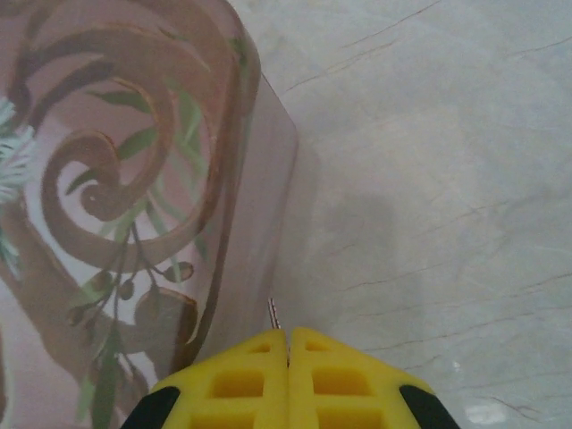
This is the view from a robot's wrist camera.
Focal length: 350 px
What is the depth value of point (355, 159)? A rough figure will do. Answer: 15 centimeters.
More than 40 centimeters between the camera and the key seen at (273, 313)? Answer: No.
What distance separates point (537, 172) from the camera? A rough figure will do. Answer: 13 centimeters.
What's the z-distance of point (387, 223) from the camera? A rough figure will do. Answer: 14 centimeters.
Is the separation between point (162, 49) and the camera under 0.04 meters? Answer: No.
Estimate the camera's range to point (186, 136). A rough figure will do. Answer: 7 centimeters.
